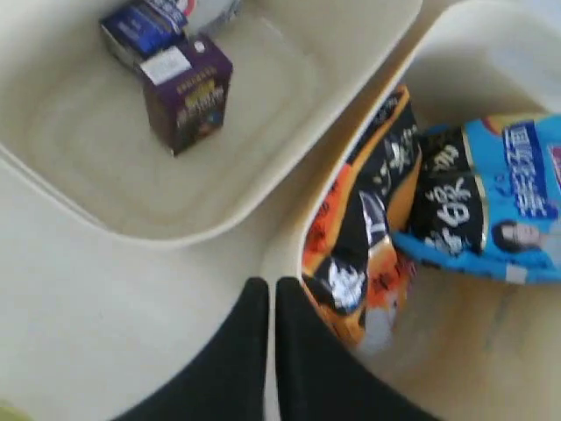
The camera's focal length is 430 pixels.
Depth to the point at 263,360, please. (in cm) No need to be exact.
8

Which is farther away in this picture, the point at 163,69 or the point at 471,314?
point at 471,314

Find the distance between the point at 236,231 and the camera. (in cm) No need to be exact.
34

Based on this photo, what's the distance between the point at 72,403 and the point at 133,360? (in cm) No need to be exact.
4

